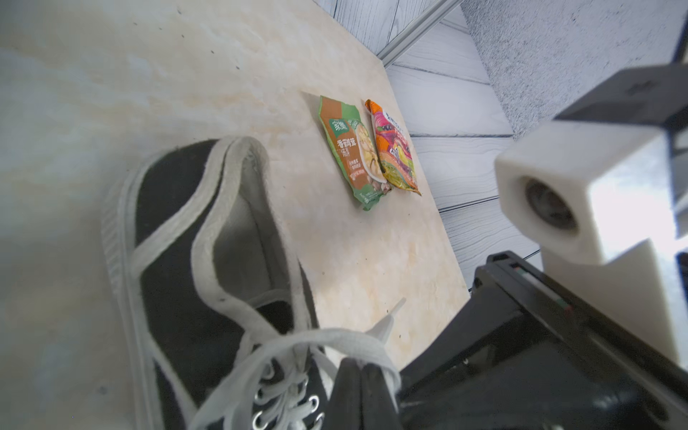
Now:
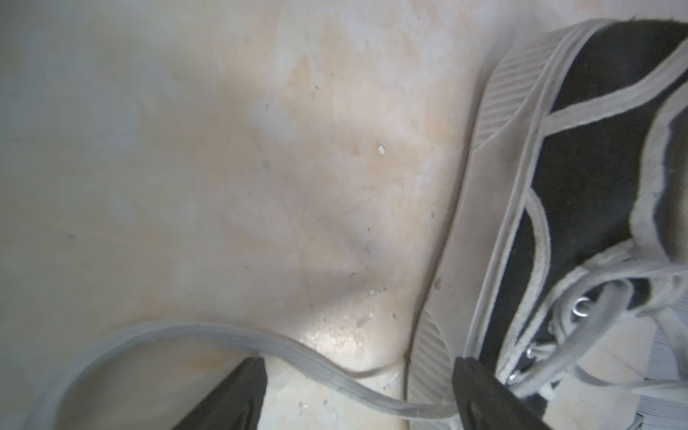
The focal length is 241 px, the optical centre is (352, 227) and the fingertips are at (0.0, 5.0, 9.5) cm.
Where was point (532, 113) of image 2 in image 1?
[124, 259]
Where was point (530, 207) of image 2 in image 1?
[155, 352]
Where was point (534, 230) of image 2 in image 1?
[165, 375]
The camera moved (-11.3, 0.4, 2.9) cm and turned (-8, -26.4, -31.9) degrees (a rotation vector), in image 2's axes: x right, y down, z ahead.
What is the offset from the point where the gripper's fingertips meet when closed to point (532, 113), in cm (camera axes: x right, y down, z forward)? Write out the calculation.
In image 1: (124, 259)
Lens distortion: small
With the camera's turn undone = (124, 259) rotated by (8, 26.4, 31.9) degrees = (293, 152)
Parallax in x = 293 − 532 = -239 px
Pixels from centre = 293 − 352 = -59 px
Depth = (focal length × move right − pixels from centre × move ahead) ÷ parallax = (241 × (-11.3) − (-59) × 2.9) ÷ (-239) = (-2723.3 − (-171.1)) ÷ (-239) = -2552.2 ÷ (-239) = 10.7 cm
Right of the camera ≈ 8.0 cm
Down from the camera ≈ -4.8 cm
From the fingertips = (right, down, depth) − fingertips = (8.0, -4.8, 10.7) − (0.0, 5.0, 9.5) = (8.0, -9.8, 1.2) cm
Between the fingers? no
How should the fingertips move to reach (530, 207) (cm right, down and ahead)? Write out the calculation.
In image 1: (155, 352)
Lens distortion: small
With the camera's turn undone = (155, 352) rotated by (8, 26.4, 31.9) degrees = (279, 226)
Parallax in x = 279 − 530 = -251 px
Pixels from centre = 279 − 352 = -73 px
Depth = (focal length × move right − pixels from centre × move ahead) ÷ parallax = (241 × (-11.3) − (-73) × 2.9) ÷ (-251) = (-2723.3 − (-211.7)) ÷ (-251) = -2511.6 ÷ (-251) = 10.0 cm
Right of the camera = (x − centre x) × depth ÷ focal length = (530 − 352) × 10.0 ÷ 241 = 7.4 cm
Down from the camera = (y − centre y) × depth ÷ focal length = (207 − 227) × 10.0 ÷ 241 = -0.8 cm
From the fingertips = (right, down, depth) − fingertips = (7.4, -0.8, 10.0) − (0.0, 5.0, 9.5) = (7.4, -5.8, 0.5) cm
Between the fingers? no
